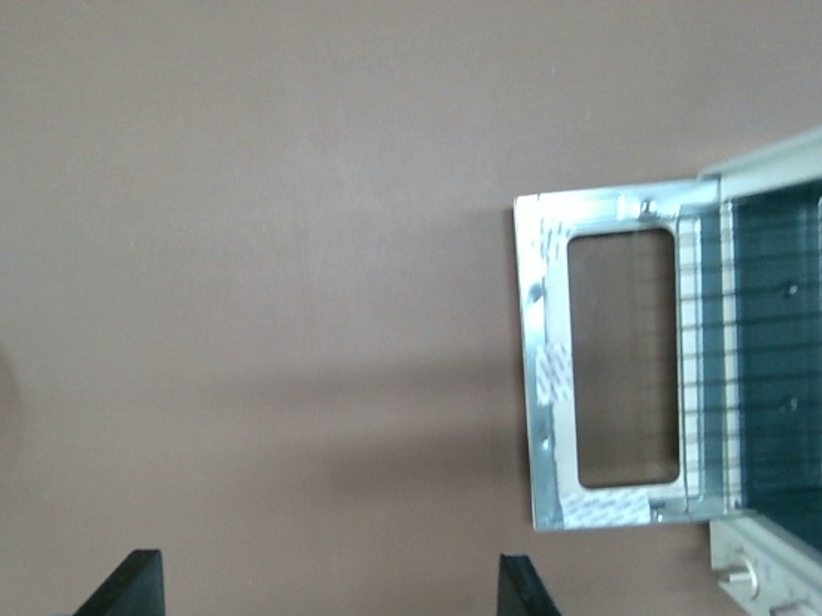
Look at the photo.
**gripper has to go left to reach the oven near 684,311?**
nope

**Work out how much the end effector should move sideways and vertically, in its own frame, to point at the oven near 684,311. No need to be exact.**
To center the oven near 684,311 on the tool axis, the gripper moves 0.26 m right and 0.05 m up.

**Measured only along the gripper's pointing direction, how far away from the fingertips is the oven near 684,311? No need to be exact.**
The remaining forward travel before the fingers are even with the oven near 684,311 is 0.33 m.

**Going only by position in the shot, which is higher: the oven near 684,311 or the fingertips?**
In the shot, the oven near 684,311 appears higher than the fingertips.

